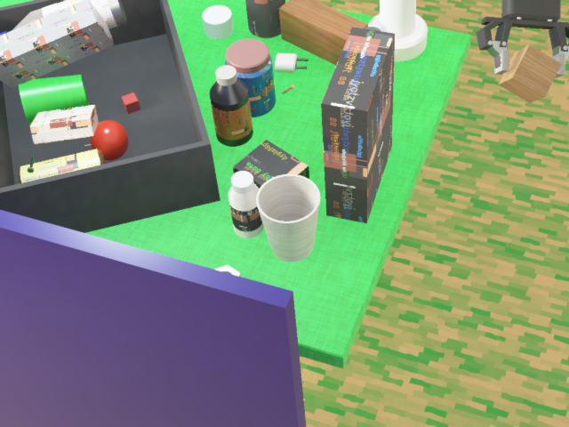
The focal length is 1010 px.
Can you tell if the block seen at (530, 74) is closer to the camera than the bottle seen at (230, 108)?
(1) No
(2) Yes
(2) Yes
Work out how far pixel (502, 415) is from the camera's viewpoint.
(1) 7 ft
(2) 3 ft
(1) 7 ft
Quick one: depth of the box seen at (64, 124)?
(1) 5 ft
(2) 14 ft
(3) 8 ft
(1) 5 ft
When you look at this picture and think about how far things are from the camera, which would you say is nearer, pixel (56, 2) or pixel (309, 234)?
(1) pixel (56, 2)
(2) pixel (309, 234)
(2) pixel (309, 234)
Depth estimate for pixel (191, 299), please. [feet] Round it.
3 ft.
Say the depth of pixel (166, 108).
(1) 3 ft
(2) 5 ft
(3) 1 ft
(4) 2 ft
(2) 5 ft
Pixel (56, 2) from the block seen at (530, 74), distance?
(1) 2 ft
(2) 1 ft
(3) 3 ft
(3) 3 ft
